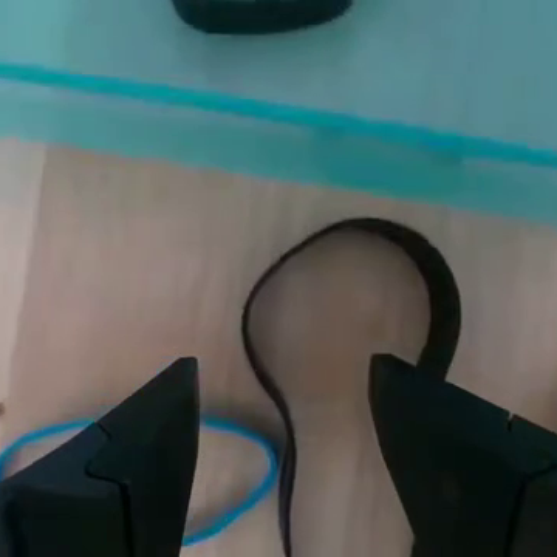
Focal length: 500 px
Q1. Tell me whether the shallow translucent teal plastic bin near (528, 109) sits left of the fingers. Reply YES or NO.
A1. NO

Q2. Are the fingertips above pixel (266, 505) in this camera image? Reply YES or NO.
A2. YES

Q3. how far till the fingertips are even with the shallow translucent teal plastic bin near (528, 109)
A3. 38 mm

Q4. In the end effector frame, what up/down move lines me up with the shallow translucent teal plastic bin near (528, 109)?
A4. 54 mm up

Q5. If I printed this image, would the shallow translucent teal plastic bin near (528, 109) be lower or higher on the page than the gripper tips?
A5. higher

